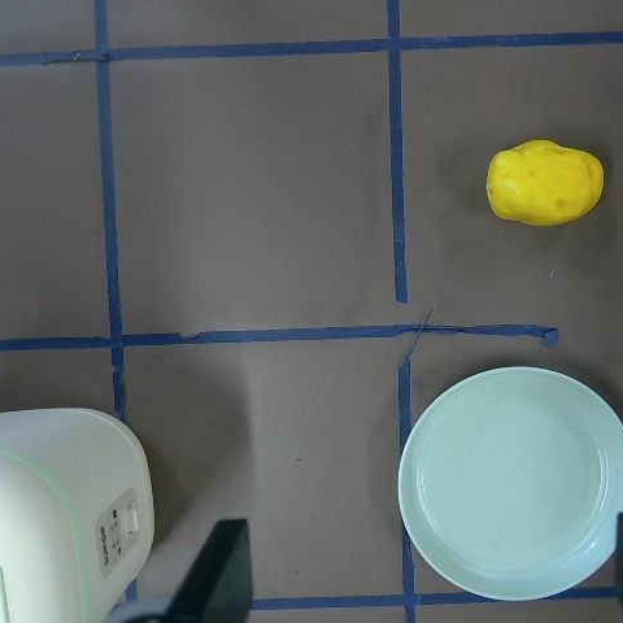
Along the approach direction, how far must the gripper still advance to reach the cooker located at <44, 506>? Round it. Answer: 19 cm
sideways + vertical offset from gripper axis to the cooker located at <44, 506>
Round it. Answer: Left 22 cm and down 8 cm
